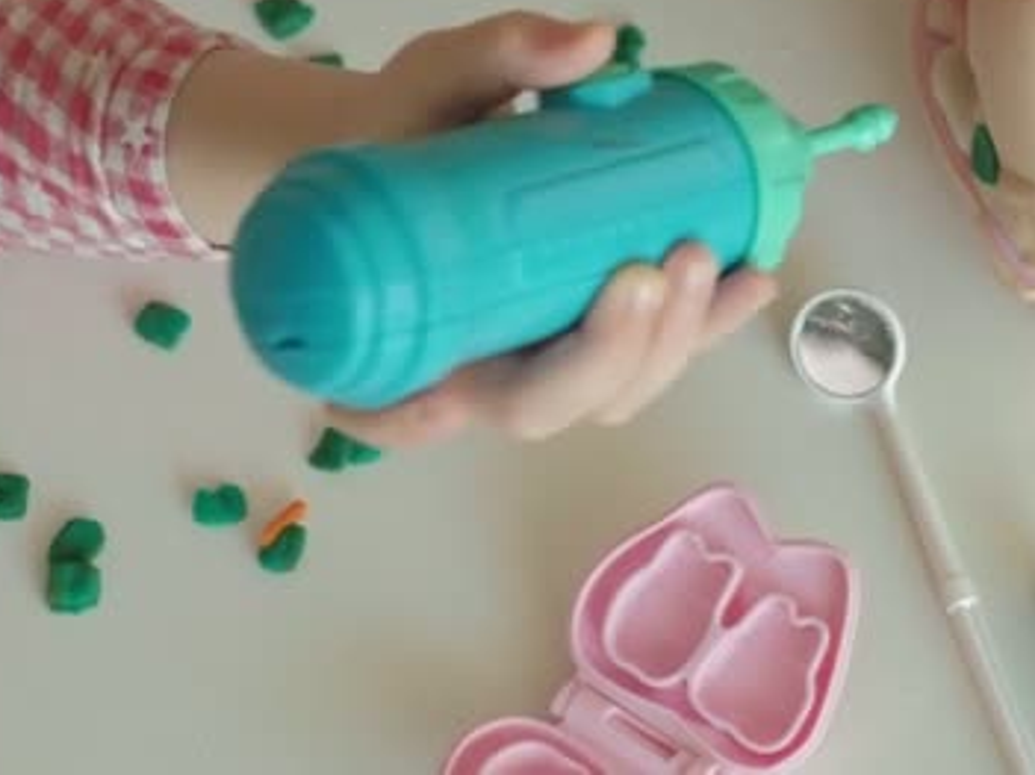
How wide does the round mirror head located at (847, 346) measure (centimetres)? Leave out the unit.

2.9

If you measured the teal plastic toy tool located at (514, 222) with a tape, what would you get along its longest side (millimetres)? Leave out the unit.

134

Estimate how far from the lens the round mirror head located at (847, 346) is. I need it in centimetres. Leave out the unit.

79.4

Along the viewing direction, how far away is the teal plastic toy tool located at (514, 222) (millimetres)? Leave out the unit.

573

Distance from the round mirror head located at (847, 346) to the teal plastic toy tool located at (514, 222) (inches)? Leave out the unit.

9.3

